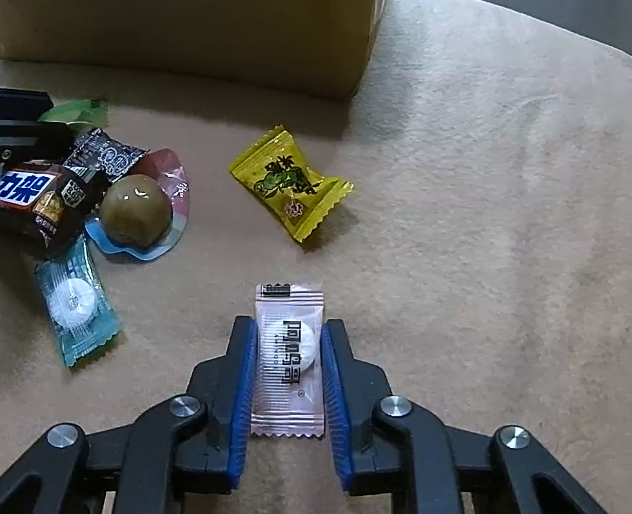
From this vantage point, how far off is the spot at pixel 132,298?
[a] 0.07 m
[b] 0.13 m
Answer:
[b]
Which one is deeper in the image, the pink wrapped candy at 289,358 or the cardboard box at 177,29?
[a] the cardboard box
[b] the pink wrapped candy
Answer:
[a]
how far apart the cardboard box at 177,29 and the teal mint at 75,301
[a] 0.08 m
[b] 0.12 m
Answer:
[b]
How far is the pink wrapped candy at 289,358 located from the yellow candy at 289,184?
[a] 0.11 m
[b] 0.06 m
[c] 0.04 m
[d] 0.02 m
Answer:
[b]
Distance of the teal mint at 75,301 from the lens?
[a] 0.12 m
[b] 0.18 m
[c] 0.05 m
[d] 0.08 m
Answer:
[a]
Which is at a greater distance from the camera, the yellow candy at 289,184 or the spot at pixel 273,463?
[a] the yellow candy at 289,184
[b] the spot at pixel 273,463
Answer:
[a]
Which is closest to the camera between the spot at pixel 167,116 and the spot at pixel 403,327?
[a] the spot at pixel 403,327
[b] the spot at pixel 167,116
Answer:
[a]
